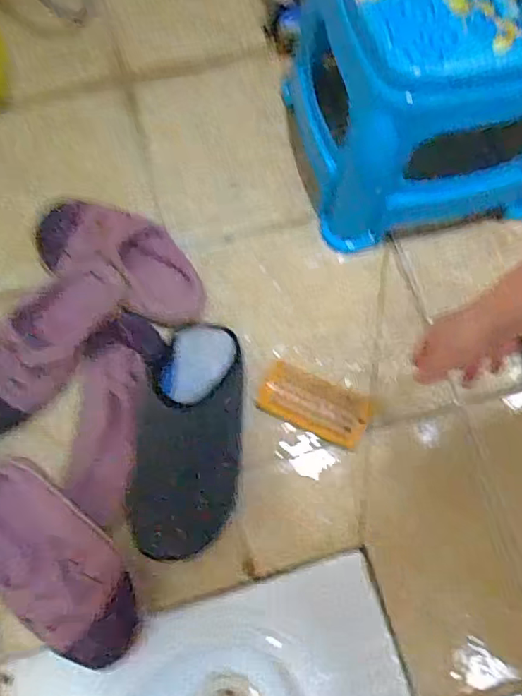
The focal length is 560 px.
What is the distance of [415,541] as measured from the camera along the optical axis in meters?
0.651

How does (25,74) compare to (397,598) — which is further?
(25,74)

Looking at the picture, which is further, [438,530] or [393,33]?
[438,530]

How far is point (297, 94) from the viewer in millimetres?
763

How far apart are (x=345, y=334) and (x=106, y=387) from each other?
300 mm

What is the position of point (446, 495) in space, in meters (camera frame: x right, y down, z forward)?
(0.224, 0.177, 0.671)

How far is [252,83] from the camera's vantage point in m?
0.830

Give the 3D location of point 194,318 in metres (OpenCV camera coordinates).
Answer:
(-0.083, -0.037, 0.694)

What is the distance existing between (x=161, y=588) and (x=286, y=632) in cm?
14.9

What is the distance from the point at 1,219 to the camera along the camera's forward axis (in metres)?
0.761

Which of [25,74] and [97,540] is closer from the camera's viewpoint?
[97,540]

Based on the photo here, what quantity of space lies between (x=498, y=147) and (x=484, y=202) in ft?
0.285

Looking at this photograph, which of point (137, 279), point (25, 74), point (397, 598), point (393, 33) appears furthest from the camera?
point (25, 74)

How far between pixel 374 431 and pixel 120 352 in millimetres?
316

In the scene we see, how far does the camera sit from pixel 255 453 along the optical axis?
663mm

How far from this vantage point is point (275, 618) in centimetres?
62.5

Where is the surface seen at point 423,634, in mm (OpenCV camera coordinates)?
(179, 317, 614)

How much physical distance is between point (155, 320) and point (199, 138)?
334 millimetres

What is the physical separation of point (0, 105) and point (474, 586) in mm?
914

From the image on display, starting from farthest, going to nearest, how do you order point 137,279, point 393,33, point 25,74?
1. point 25,74
2. point 137,279
3. point 393,33

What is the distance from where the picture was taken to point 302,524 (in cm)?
64.4

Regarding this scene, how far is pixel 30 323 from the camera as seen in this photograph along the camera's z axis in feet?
2.137

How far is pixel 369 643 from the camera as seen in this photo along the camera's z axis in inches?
24.11
